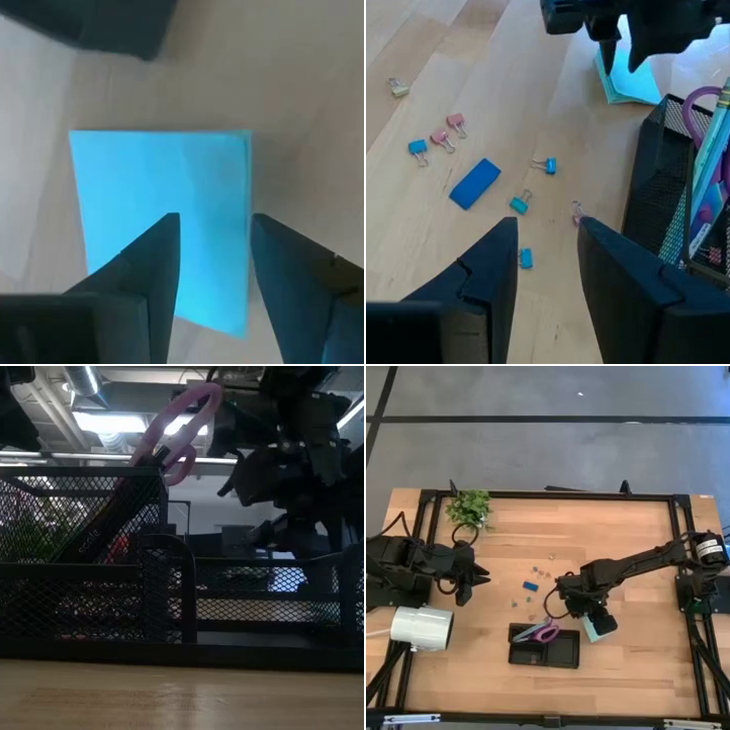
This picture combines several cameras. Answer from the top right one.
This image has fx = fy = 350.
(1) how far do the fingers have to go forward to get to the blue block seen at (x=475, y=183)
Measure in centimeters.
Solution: The blue block seen at (x=475, y=183) is 19.0 cm ahead.
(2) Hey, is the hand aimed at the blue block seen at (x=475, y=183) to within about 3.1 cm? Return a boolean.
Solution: False
